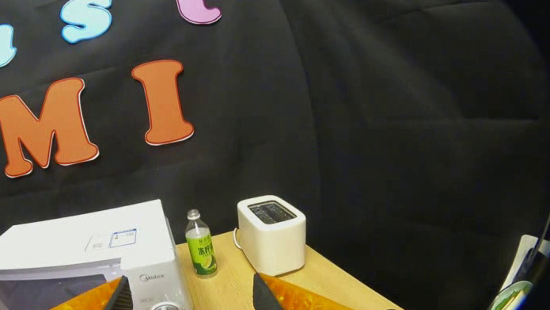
If I'm looking through this camera, how far away is pixel (280, 137) (cm)? No need to be exact.
98 centimeters
If I'm looking through this camera, how far away is pixel (369, 132) (cm)? No need to be exact.
86 centimeters
If I'm looking through this camera, how far away is pixel (136, 296) (cm)? No need to be exact.
26 centimeters
If I'm looking through this camera, how far away is pixel (214, 81) (cm)? No need to be exact.
84 centimeters
